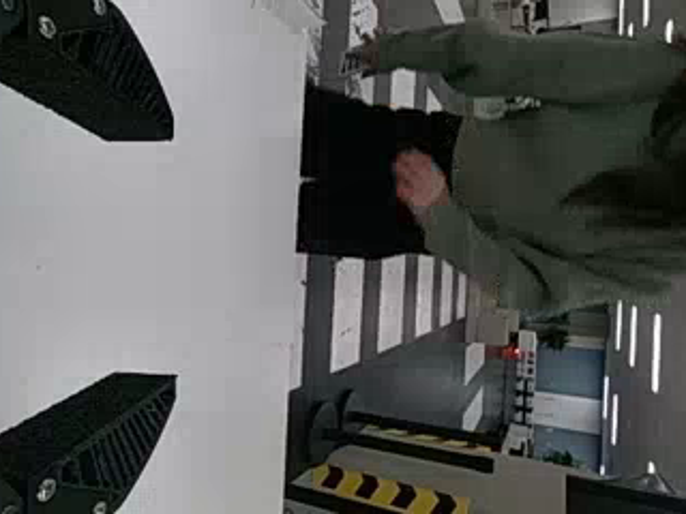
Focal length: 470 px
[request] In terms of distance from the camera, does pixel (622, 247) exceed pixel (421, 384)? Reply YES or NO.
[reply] NO
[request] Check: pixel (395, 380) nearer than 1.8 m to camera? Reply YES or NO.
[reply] NO
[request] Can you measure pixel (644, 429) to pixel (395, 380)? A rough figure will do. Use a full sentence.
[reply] The distance of pixel (644, 429) from pixel (395, 380) is about 6.7 m.
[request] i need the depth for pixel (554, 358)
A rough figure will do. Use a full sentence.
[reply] Pixel (554, 358) lies at roughly 13.8 m from the camera.
